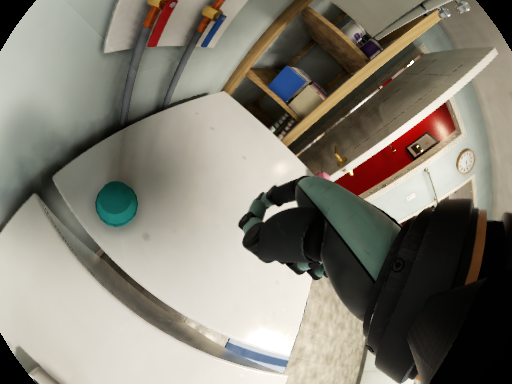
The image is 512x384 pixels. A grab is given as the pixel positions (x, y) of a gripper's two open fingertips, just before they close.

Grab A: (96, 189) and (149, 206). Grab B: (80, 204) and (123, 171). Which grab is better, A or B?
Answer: A

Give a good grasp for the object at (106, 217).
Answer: [[89, 213], [144, 200]]

